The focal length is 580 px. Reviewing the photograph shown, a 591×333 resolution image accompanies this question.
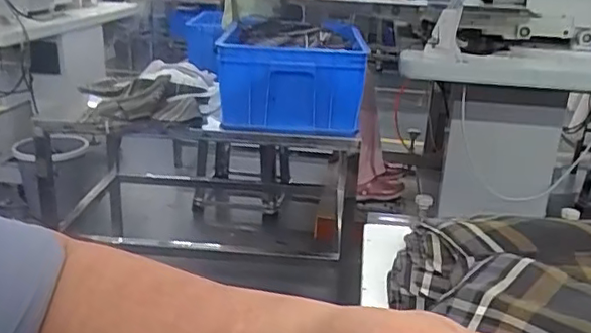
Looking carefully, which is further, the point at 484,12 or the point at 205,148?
the point at 205,148

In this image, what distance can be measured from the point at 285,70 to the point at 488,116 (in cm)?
83.1

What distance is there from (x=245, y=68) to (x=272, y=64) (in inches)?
2.63

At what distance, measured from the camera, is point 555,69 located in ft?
5.364

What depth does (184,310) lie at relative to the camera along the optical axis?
30.5 cm

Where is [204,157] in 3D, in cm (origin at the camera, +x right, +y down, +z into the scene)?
(-41.3, -3.9, 263.6)

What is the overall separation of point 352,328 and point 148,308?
0.412ft

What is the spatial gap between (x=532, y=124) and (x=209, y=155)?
1393 millimetres

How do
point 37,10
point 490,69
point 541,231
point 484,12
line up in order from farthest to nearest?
point 37,10, point 484,12, point 490,69, point 541,231

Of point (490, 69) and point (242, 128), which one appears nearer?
point (242, 128)

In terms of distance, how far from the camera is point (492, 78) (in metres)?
1.555

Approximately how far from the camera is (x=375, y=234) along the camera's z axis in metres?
0.604

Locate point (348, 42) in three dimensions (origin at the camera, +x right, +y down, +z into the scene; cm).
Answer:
(13.9, -32.5, 153.5)

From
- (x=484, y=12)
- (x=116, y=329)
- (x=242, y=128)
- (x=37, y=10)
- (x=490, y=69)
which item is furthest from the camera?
(x=37, y=10)

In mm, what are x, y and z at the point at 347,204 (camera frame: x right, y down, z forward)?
(203, 148, 2283)

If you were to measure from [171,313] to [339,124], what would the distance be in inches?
44.72

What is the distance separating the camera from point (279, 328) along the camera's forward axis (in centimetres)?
27.3

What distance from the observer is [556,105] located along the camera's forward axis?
1731mm

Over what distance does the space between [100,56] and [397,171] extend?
138.2 cm

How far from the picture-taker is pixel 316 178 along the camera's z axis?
270.5cm

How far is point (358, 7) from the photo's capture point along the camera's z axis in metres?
1.799

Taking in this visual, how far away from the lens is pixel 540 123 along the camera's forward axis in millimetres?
1829

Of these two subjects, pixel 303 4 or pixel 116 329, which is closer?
pixel 116 329
